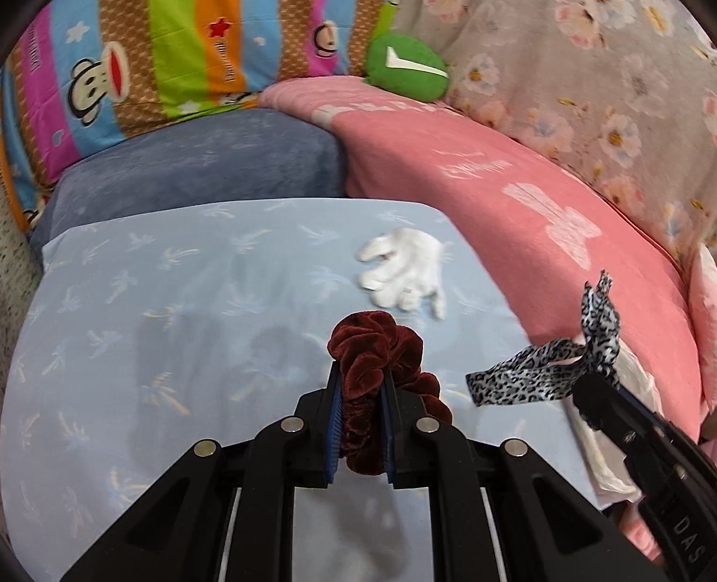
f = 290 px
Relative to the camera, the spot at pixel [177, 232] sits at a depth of 12.6 inches.
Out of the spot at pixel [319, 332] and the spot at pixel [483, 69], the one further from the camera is the spot at pixel [483, 69].
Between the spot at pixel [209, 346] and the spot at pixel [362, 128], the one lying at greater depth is the spot at pixel [362, 128].
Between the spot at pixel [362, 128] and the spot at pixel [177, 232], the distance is 18.0 inches.
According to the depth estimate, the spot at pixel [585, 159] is 26.8 inches from the camera.
